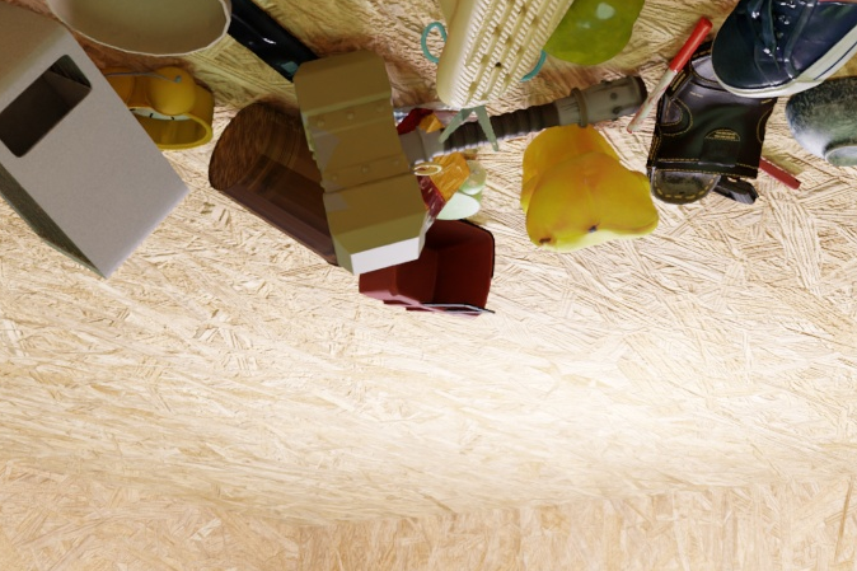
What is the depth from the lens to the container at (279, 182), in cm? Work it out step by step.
Opposite edges: (208, 168), (335, 252)
Actual size across the line of sight ≈ 16.1 cm
Size in pixels = √((335 - 208)² + (252 - 168)²) = 152 px
Focal length ≈ 1170 px
Depth = focal length × actual size / size in pixels = 1170 × 16.1 / 152 = 123.9 cm
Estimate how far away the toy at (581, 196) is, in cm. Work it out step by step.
Opposite edges: (521, 205), (655, 205)
Actual size across the line of sight ≈ 13.4 cm
Size in pixels = 655 - 521 = 134 px
Depth = focal length × actual size / size in pixels = 1170 × 13.4 / 134 = 117.0 cm
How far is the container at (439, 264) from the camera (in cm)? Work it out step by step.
Opposite edges: (360, 275), (493, 274)
Actual size across the line of sight ≈ 16.3 cm
Size in pixels = √((493 - 360)² + (275 - 274)²) = 133 px
Depth = focal length × actual size / size in pixels = 1170 × 16.3 / 133 = 143.4 cm
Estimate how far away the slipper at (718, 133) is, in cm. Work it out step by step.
Opposite edges: (707, 42), (706, 195)
Actual size across the line of sight ≈ 15.0 cm
Size in pixels = √((707 - 706)² + (195 - 42)²) = 153 px
Depth = focal length × actual size / size in pixels = 1170 × 15.0 / 153 = 114.7 cm
